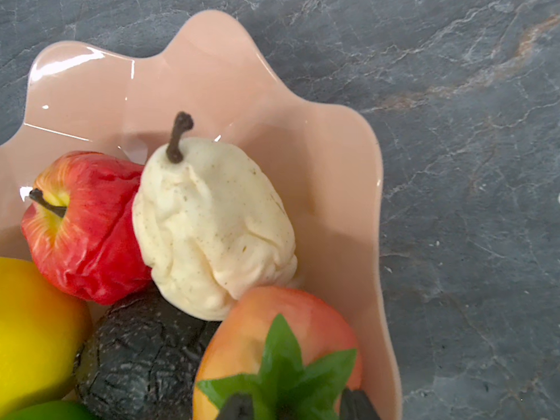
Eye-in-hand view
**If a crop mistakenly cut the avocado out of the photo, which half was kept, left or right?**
right

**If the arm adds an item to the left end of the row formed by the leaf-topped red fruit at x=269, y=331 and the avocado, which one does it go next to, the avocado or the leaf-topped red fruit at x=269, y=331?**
the avocado

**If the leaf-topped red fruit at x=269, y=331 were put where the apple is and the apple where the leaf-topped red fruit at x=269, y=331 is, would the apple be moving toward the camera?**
yes

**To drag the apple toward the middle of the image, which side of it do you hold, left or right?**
right

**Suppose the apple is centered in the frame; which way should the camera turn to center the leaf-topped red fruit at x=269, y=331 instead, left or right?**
right

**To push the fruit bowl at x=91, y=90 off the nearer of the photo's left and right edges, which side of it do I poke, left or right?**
right

